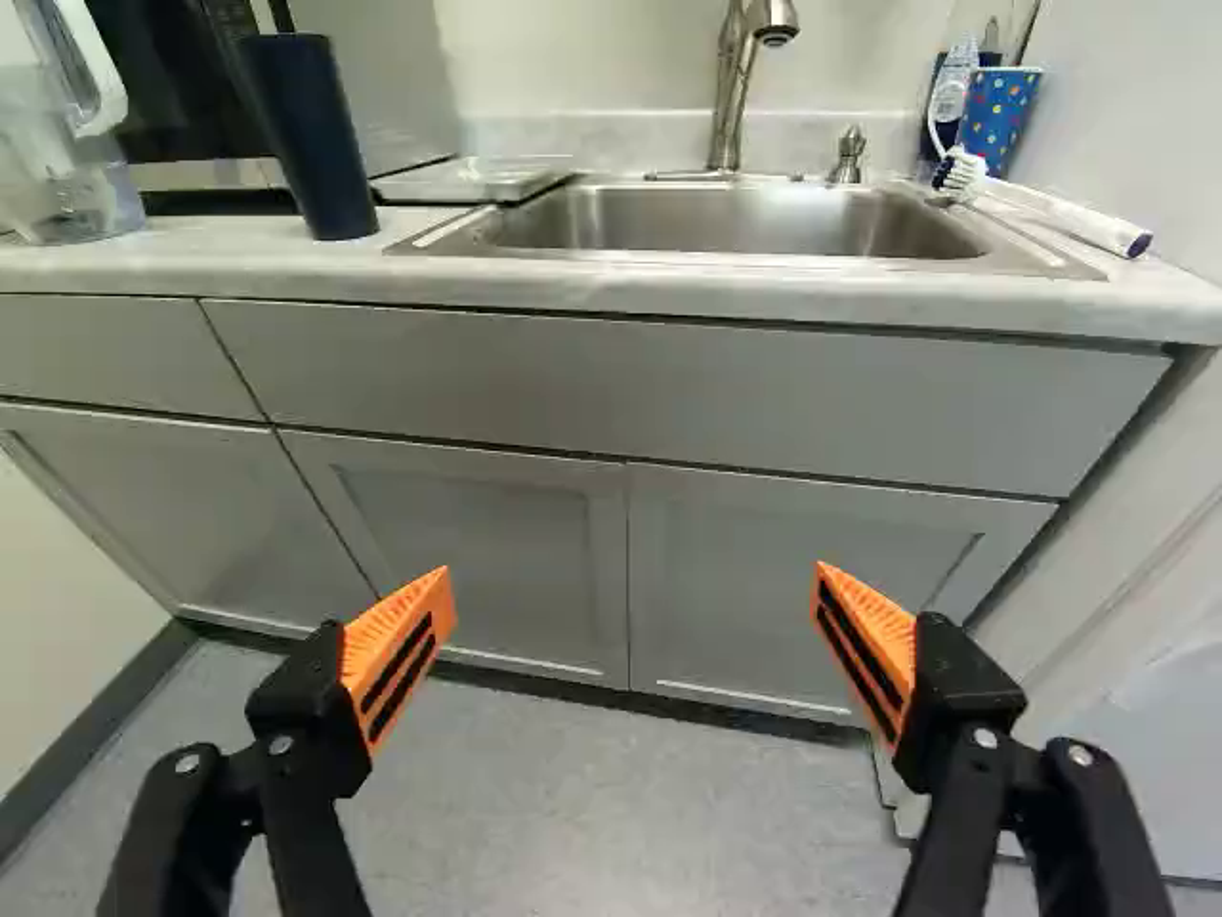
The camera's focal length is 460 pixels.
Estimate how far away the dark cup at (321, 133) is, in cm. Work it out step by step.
Physical size ≈ 7.6 cm
Edge pixels: (273, 146), (352, 125)
Apparent size = √((352 − 273)² + (146 − 125)²) = 82 px
Depth = focal length × physical size / apparent size = 460 × 7.6 / 82 = 42.6 cm
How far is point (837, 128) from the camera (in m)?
0.756
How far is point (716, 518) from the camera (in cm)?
54.8
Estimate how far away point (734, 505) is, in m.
0.530
